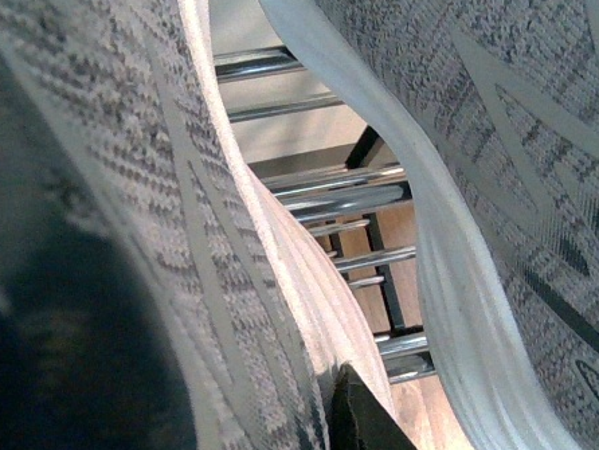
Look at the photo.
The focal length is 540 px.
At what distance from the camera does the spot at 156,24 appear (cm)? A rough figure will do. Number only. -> 8
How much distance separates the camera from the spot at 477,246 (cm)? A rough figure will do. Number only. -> 13
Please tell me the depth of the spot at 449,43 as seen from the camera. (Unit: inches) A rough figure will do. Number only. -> 5
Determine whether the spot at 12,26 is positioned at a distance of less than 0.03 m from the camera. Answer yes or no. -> No
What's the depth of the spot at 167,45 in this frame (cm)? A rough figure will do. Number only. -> 8
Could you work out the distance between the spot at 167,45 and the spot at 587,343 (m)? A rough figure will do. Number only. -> 0.09
